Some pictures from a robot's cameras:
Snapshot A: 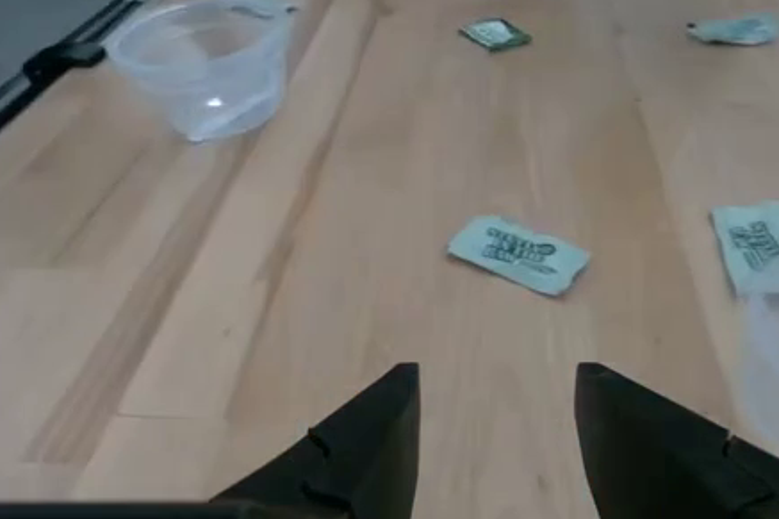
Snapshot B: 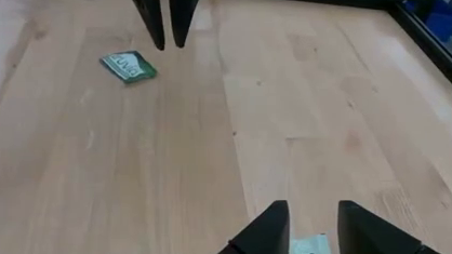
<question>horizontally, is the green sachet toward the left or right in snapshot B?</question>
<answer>left</answer>
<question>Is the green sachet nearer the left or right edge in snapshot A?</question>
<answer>right</answer>
